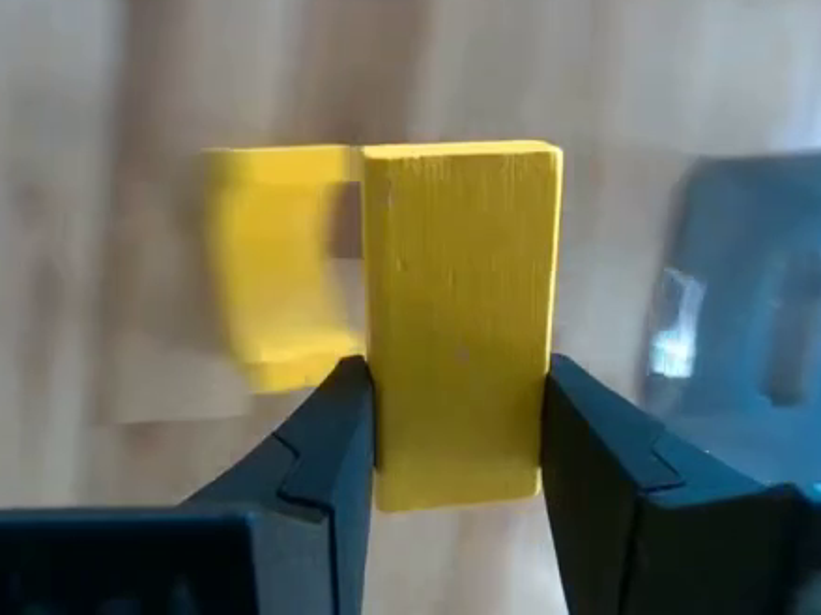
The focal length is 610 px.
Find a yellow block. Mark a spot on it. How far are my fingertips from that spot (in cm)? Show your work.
Where the fingertips would meet: pixel (450, 384), depth ≈ 10.9 cm
Yellow block: pixel (460, 197), depth ≈ 8.9 cm
Ahead = object depth − fingertip depth = 8.9 − 10.9 = -2.0 cm
Right of the fingertips ≈ 0.0 cm
Down from the fingertips ≈ -3.1 cm
Total distance = √(ahead² + right² + down²) = √((-2.0)² + 0.0² + (-3.1)²) = 3.7 cm
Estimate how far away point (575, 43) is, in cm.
22.2
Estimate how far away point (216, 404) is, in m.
0.180
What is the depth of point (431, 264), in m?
0.091
